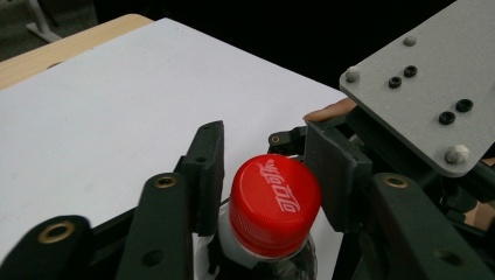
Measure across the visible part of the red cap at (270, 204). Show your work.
True span ≈ 2.9 cm
Opposite edges: (232, 192), (315, 220)
Span in the image = √((315 − 232)² + (220 − 192)²) = 88 px
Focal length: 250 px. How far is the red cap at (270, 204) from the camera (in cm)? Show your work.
Depth = focal length × true span ÷ span in the image = 250 × 2.9 ÷ 88 = 8.2 cm
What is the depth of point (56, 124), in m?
0.33
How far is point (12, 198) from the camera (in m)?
0.26
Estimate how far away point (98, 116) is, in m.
0.35
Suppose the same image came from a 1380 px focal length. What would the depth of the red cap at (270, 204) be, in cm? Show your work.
Depth = focal length × true span ÷ span in the image = 1380 × 2.9 ÷ 88 = 45.5 cm
